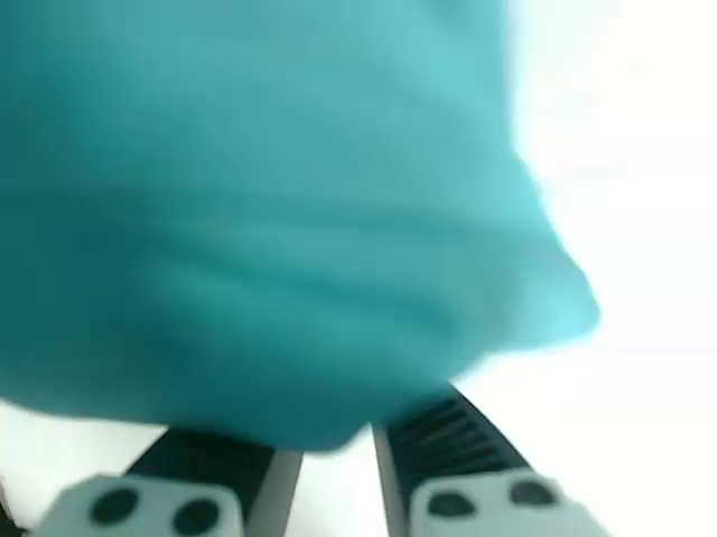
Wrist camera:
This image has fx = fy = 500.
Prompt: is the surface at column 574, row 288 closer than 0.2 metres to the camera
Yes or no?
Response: yes

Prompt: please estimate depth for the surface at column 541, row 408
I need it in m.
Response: It's about 0.163 metres away.

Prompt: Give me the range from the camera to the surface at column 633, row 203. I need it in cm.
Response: It's about 12.2 centimetres away.

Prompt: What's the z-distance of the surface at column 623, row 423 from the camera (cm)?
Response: Approximately 16.5 centimetres.

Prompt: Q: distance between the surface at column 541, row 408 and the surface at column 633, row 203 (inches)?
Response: Close to 2.9 inches.

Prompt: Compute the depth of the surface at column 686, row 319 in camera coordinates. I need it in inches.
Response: It's roughly 5.6 inches from the lens.

